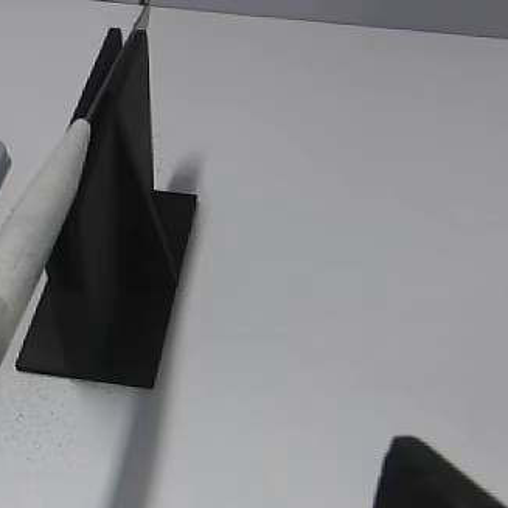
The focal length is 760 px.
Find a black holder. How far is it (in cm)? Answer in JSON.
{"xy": [114, 267], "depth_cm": 41.3}
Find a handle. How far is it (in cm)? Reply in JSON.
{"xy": [6, 280], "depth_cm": 26.8}
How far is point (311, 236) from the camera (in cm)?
49.0
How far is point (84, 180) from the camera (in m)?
0.340
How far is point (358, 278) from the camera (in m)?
0.469
